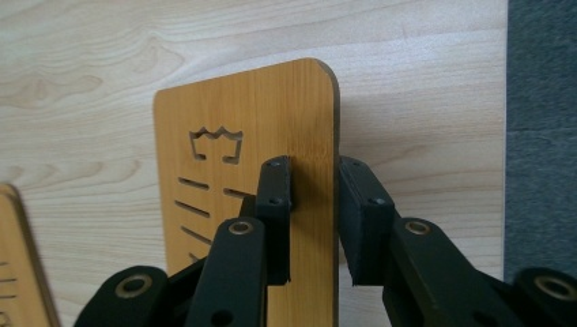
**Depth-wise, which is further back, pixel (338, 200) or pixel (459, 191)?**
Pixel (459, 191)

**Find which of pixel (275, 252) and pixel (23, 263) lies farther from the camera.**
Pixel (23, 263)

**Between pixel (500, 166) and pixel (60, 108), how much farther out is the latter? [cm] No need to be exact. Write numbers in words.**
Seven centimetres

**Pixel (123, 139): less than 10 centimetres from camera? Yes or no?**
No

